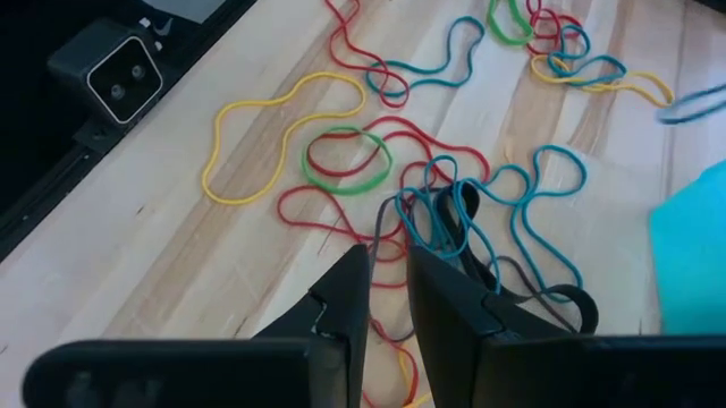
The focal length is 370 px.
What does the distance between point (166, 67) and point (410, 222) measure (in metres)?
0.21

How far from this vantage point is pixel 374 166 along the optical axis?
0.26 meters

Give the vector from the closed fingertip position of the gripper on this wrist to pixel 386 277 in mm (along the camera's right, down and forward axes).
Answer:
(5, 28, 121)

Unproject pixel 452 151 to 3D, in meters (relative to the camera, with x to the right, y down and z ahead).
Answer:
(0.068, -0.038, 0.277)

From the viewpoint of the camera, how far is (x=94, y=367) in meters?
0.03

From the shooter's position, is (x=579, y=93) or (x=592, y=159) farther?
(x=579, y=93)

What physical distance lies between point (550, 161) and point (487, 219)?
8.0cm

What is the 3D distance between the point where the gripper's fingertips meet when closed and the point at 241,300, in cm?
13.5

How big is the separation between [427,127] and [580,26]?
8.52 inches

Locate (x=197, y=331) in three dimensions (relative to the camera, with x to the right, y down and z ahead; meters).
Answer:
(-0.090, 0.071, 0.203)

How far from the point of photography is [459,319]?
0.07 m

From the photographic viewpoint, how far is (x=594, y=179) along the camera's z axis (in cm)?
28.5

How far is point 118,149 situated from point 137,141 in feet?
0.04

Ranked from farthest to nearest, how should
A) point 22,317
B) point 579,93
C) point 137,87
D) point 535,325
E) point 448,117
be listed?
point 579,93 > point 448,117 > point 137,87 > point 22,317 > point 535,325

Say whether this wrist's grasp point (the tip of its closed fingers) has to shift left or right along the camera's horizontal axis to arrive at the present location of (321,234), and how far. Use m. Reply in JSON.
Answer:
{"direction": "left", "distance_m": 0.035}

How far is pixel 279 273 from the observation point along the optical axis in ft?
0.73

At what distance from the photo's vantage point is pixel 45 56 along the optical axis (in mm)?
261

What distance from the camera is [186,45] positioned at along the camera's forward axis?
28.1 cm

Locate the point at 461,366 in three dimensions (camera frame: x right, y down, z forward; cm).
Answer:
(1.9, 3.1, 7.0)

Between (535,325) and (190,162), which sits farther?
(190,162)

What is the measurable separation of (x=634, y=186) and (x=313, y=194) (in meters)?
0.25

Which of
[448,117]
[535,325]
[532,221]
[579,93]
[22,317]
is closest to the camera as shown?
[535,325]

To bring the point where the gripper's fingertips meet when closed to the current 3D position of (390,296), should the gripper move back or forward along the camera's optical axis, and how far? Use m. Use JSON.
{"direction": "forward", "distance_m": 0.116}

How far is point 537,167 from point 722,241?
4.47 inches

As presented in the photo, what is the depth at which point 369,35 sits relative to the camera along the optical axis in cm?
31.4

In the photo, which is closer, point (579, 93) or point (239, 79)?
point (239, 79)

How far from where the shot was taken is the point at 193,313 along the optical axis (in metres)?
0.21
